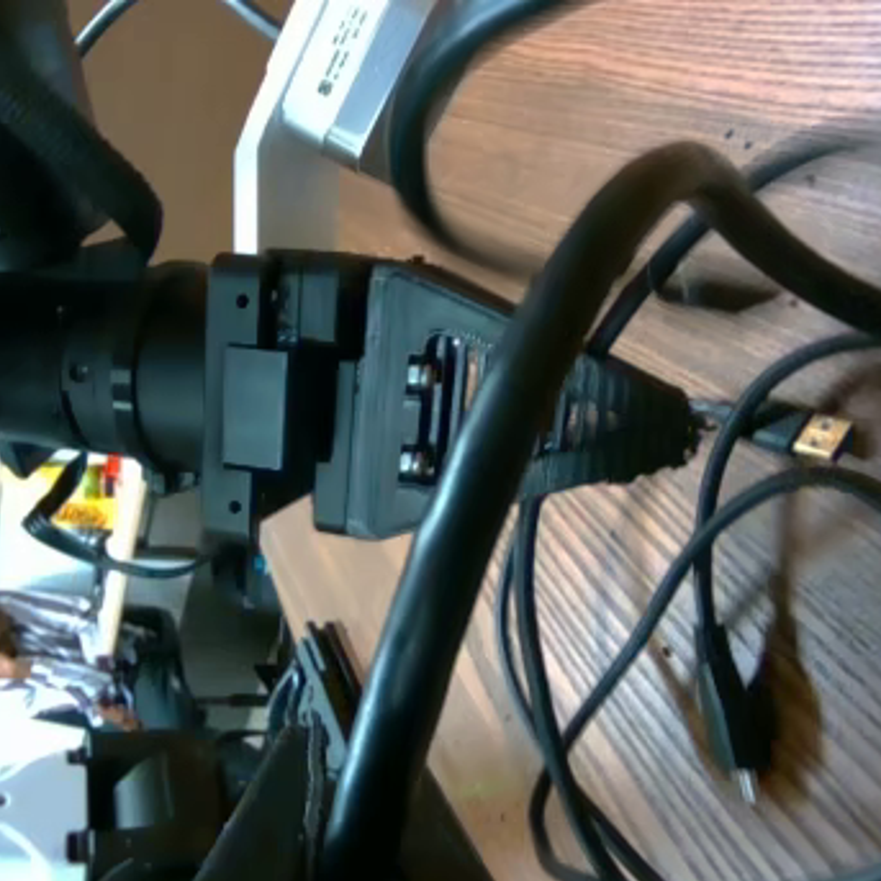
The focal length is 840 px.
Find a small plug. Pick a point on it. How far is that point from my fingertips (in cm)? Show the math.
Where the fingertips would meet: pixel (349, 765), depth ≈ 9.5 cm
Small plug: pixel (733, 705), depth ≈ 24.8 cm
Ahead = object depth − fingertip depth = 24.8 − 9.5 = 15.3 cm
Right of the fingertips ≈ 11.4 cm
Down from the fingertips ≈ 3.9 cm
Distance = √(ahead² + right² + down²) = √(15.3² + 11.4² + 3.9²) = 19.5 cm
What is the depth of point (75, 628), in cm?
232.3
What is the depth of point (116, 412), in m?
0.217
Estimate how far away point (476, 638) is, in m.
0.397
